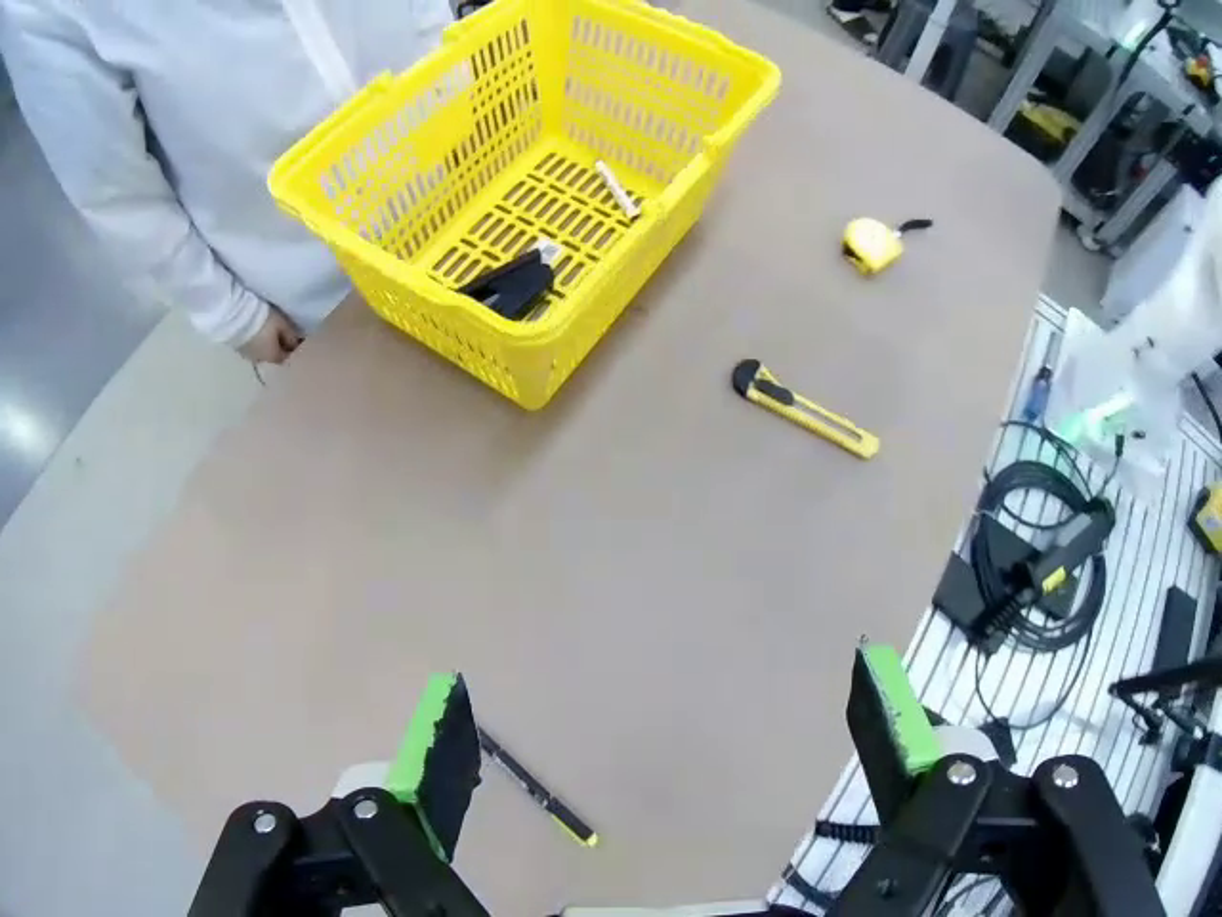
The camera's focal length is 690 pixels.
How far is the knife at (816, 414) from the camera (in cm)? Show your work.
Physical size ~ 14.7 cm
Endpoints: (734, 371), (879, 447)
Size in pixels = sqrt((879 - 734)**2 + (447 - 371)**2) = 164 px
Distance = focal length * physical size / size in pixels = 690 * 14.7 / 164 = 61.8 cm
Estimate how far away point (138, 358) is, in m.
1.561
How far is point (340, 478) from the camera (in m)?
0.551
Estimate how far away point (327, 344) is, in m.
0.593
